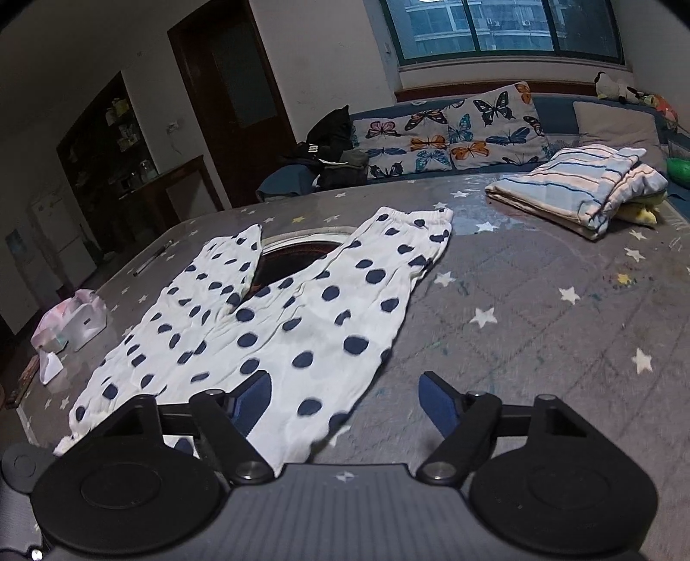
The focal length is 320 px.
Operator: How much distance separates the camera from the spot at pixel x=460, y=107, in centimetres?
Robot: 152 cm.
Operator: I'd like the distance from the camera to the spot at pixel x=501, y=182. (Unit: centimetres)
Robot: 42 cm.
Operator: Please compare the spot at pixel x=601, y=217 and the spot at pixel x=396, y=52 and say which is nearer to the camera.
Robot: The spot at pixel x=601, y=217.
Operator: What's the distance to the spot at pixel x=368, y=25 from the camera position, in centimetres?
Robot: 151 cm.
